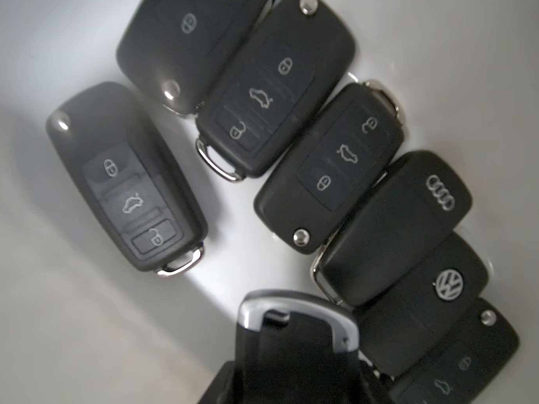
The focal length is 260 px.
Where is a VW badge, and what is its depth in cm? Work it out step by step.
Position in the image: (449, 285)
Edges: (443, 270), (455, 298)
Size in pixels = √((455 − 443)² + (298 − 270)²) = 30 px
Physical size ≈ 1.3 cm
Depth = focal length × physical size / size in pixels = 260 × 1.3 / 30 = 11.3 cm
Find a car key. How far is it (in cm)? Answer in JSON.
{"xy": [296, 335], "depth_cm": 8.4}
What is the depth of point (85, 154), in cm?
9.2
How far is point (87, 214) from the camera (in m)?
0.109
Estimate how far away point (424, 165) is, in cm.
10.1
